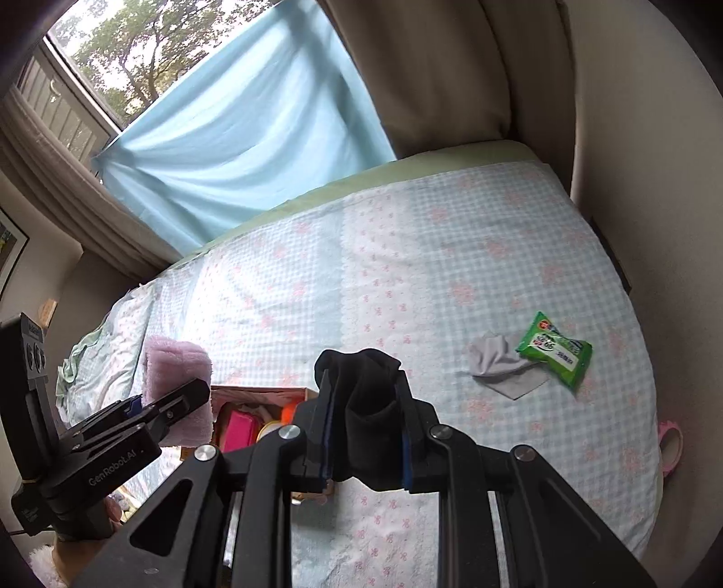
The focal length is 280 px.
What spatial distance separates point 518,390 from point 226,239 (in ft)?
3.208

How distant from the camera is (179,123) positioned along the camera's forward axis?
2.292 ft

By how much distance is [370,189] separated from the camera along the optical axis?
0.679 m

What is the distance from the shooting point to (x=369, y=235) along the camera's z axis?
0.612 metres

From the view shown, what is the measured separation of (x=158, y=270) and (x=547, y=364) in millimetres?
1612

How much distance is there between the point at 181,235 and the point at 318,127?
3.107 feet

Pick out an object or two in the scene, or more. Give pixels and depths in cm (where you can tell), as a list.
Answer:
- green wipes packet (553, 350): 32.1 cm
- grey cloth (497, 362): 37.3 cm
- pink tape roll (668, 445)

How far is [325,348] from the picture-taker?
527 millimetres

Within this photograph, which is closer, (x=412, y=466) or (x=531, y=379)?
(x=412, y=466)

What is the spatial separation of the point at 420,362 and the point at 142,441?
1.320 ft

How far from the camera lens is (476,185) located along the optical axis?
1.813ft

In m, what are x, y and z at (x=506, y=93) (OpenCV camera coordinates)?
(0.363, -0.547, 0.467)

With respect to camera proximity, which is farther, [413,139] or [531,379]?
[413,139]

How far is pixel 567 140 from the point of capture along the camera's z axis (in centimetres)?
50.4

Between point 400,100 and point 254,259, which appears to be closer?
point 400,100

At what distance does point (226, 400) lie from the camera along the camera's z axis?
1.731 feet

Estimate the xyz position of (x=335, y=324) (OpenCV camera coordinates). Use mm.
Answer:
(-53, 28, 543)

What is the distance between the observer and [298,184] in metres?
1.029
